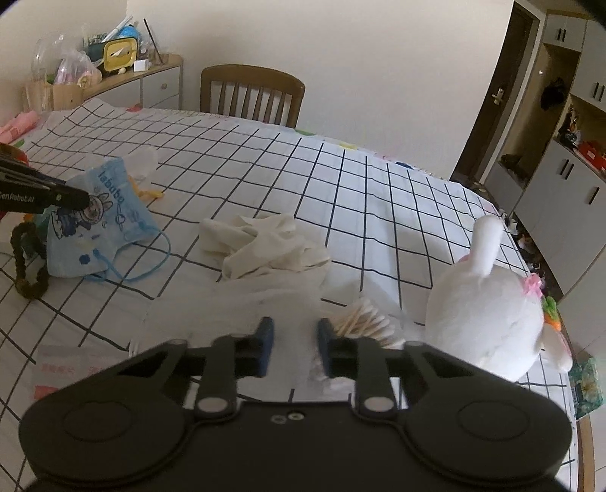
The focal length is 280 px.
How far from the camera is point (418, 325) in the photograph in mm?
218

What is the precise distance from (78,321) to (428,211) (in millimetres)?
416

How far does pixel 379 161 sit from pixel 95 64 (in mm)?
964

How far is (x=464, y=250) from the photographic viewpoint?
1.025 ft

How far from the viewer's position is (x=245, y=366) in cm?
8.7

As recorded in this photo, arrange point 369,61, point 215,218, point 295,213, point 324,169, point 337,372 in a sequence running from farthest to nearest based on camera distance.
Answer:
point 369,61 > point 324,169 > point 295,213 > point 215,218 > point 337,372

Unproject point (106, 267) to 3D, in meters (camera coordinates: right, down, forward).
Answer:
(-0.160, 0.007, 0.197)

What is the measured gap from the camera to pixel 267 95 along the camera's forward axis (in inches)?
37.32

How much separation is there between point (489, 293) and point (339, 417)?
15.1cm

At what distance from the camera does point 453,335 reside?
0.16 meters

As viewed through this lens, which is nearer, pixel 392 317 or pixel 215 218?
pixel 392 317

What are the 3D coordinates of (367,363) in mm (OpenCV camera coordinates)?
(20, 31, 77)

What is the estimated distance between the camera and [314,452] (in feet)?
0.14

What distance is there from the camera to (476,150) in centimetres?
232.0

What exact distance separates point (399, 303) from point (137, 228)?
0.24 metres

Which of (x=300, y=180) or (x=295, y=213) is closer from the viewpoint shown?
(x=295, y=213)

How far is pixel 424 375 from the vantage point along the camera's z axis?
2.61 inches

